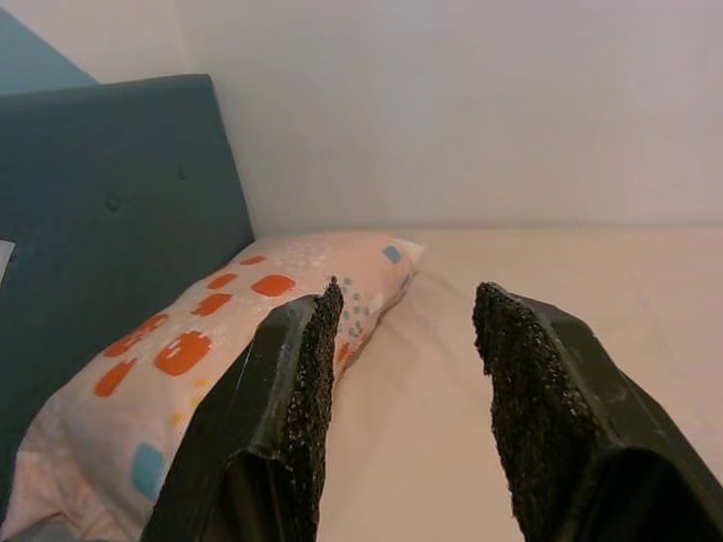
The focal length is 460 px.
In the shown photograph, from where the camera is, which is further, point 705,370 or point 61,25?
point 61,25

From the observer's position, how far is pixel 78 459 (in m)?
0.571

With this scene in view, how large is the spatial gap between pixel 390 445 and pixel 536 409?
563 millimetres

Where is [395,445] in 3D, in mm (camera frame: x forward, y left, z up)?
(595, -45, -231)

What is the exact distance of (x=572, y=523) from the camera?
0.213 ft

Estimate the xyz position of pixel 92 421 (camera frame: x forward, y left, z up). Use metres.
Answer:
(0.549, 0.322, -0.185)

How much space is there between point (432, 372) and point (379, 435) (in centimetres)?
14.2

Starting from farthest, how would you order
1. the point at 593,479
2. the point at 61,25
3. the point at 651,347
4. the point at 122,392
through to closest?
the point at 61,25, the point at 651,347, the point at 122,392, the point at 593,479

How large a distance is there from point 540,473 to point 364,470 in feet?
1.785

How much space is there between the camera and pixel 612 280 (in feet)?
2.769

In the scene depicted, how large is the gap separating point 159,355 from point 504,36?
0.878m

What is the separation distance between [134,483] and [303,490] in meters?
0.524

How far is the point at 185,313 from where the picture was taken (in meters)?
0.657

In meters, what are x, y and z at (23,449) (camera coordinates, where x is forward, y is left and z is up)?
(0.619, 0.455, -0.246)

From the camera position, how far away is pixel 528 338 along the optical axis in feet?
0.259

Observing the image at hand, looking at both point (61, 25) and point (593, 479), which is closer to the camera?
point (593, 479)

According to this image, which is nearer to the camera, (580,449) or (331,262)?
(580,449)

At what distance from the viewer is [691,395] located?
0.595 metres

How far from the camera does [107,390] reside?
1.857ft

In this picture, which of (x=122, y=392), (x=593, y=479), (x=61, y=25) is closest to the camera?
(x=593, y=479)

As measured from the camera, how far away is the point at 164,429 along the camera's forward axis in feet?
1.634

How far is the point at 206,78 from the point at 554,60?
0.798 m

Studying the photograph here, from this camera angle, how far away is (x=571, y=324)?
0.078 m
